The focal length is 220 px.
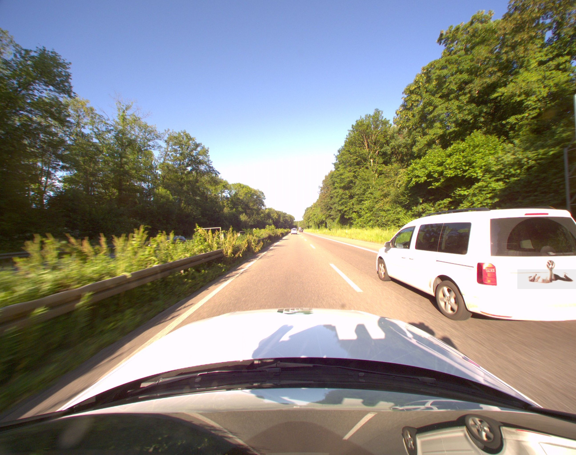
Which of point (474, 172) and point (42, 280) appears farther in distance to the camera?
point (474, 172)

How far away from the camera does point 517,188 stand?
11569mm

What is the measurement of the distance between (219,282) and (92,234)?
23.2 metres

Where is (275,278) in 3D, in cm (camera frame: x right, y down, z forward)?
(-52, 164, 692)

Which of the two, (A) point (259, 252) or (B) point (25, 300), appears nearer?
(B) point (25, 300)

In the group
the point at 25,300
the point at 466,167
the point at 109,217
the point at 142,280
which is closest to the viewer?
the point at 25,300

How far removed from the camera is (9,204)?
1519cm

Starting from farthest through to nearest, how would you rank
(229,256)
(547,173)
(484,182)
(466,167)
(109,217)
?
(109,217) > (466,167) > (484,182) > (547,173) > (229,256)

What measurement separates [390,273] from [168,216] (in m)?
35.8

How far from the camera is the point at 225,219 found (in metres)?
60.8

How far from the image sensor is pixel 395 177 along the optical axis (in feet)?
89.2

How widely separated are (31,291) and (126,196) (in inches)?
1609

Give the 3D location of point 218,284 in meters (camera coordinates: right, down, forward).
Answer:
(-2.10, 1.64, 6.12)

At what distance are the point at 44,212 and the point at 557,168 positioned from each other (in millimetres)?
34104

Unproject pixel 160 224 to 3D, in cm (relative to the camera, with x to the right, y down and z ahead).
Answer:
(-1929, -30, 3157)

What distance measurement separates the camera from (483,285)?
2916 mm

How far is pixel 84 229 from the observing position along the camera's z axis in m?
21.0

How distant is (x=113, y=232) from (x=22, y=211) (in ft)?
24.6

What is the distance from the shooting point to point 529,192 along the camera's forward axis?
11.4 metres

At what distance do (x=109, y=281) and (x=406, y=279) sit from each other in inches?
228

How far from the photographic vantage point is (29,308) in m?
2.45

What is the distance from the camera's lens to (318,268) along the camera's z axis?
868cm
